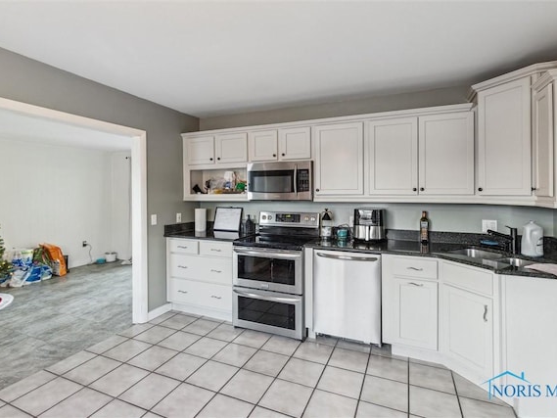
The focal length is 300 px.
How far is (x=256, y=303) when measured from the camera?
3.00m

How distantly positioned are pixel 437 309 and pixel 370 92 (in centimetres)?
213

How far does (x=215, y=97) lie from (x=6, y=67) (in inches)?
66.0

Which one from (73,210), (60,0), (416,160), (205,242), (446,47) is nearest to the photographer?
(60,0)

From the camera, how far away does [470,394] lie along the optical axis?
6.68 ft

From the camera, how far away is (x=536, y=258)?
2.13 m

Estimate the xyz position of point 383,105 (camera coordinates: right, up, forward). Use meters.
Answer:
(1.11, 1.10, 3.13)

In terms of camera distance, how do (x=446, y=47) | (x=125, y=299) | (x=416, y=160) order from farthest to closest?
(x=125, y=299)
(x=416, y=160)
(x=446, y=47)

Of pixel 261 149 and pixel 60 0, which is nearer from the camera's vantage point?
pixel 60 0

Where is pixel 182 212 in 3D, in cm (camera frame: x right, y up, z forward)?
(-124, -5, 383)

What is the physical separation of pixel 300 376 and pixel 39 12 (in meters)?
2.94

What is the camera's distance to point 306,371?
2.32 m

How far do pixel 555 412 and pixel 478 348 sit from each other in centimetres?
47

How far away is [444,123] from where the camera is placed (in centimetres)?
265

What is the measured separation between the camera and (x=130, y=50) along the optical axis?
2.18 metres

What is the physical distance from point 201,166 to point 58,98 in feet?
5.19

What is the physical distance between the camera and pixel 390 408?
1908mm

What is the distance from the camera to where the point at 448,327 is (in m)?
2.31

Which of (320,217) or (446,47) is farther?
(320,217)

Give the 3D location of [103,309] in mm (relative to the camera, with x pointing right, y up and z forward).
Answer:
(-2140, -1231, 3618)

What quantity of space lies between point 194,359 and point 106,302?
204 centimetres

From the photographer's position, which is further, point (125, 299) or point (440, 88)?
point (125, 299)

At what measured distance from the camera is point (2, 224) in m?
4.82
